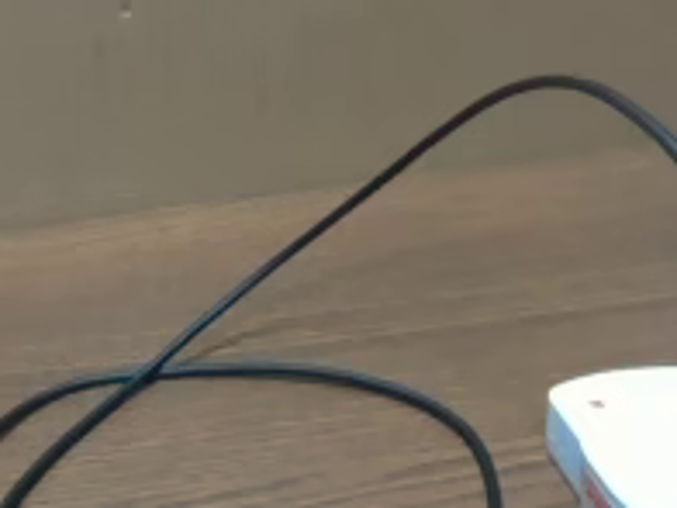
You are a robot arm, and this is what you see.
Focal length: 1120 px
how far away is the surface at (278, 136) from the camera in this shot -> 0.630 metres
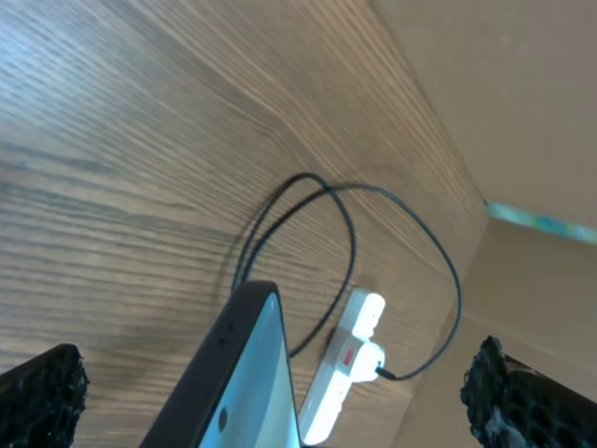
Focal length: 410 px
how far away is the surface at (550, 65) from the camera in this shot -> 0.374 metres
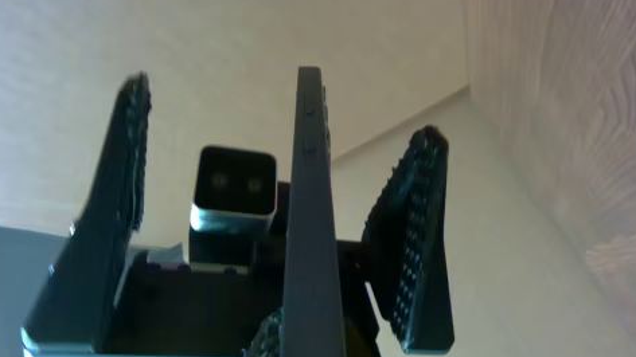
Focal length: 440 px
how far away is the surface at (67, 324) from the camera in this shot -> 0.129 metres
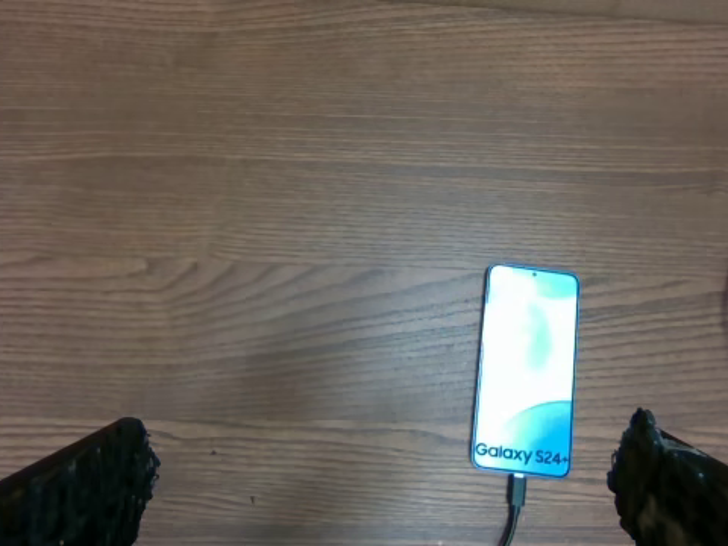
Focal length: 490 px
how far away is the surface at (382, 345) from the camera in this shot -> 0.387 metres
